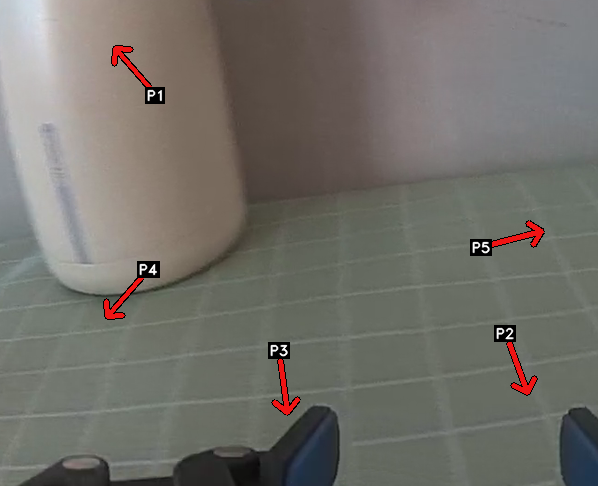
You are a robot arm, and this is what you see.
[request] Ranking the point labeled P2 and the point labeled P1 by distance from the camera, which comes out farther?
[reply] The point labeled P1
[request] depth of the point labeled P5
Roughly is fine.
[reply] 352 mm
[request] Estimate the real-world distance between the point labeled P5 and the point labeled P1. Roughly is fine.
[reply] 239 mm
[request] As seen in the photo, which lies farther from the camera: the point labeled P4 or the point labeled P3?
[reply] The point labeled P4
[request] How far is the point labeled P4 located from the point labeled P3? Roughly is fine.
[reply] 137 mm
